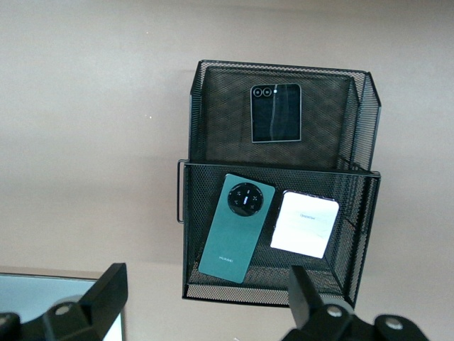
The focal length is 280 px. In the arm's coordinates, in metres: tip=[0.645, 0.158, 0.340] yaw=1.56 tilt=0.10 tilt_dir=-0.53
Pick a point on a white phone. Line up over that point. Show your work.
White phone: at (305, 224)
Spot straight below the gripper: (226, 185)
Offset right in the image ≈ 0.106 m
Offset up in the image ≈ -0.053 m
Image right, in the arm's axes = (cos(yaw), sin(yaw)) = (cos(1.56), sin(1.56)) = (0.011, 1.000)
Image up, in the arm's axes = (-sin(yaw), cos(yaw)) = (-1.000, 0.011)
Move = offset right × image right + offset up × image up = 0.106 × (0.011, 1.000) + (-0.053) × (-1.000, 0.011) = (0.054, 0.105) m
New position = tip + move = (0.645, 0.158) + (0.054, 0.105) = (0.699, 0.263) m
Distance to move = √(0.054² + 0.105²) = 0.118 m
Lined up to begin with (within 0.02 m)? 0.118 ≥ 0.02, so no
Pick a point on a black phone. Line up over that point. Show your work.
Black phone: at (276, 113)
Spot straight below the gripper: (226, 185)
Offset right in the image ≈ 0.082 m
Offset up in the image ≈ 0.094 m
Image right, in the arm's axes = (cos(yaw), sin(yaw)) = (cos(1.56), sin(1.56)) = (0.011, 1.000)
Image up, in the arm's axes = (-sin(yaw), cos(yaw)) = (-1.000, 0.011)
Move = offset right × image right + offset up × image up = 0.082 × (0.011, 1.000) + 0.094 × (-1.000, 0.011) = (-0.093, 0.083) m
New position = tip + move = (0.645, 0.158) + (-0.093, 0.083) = (0.552, 0.241) m
Distance to move = √((-0.093)² + 0.083²) = 0.125 m
Lined up to begin with (within 0.02 m)? 0.125 ≥ 0.02, so no
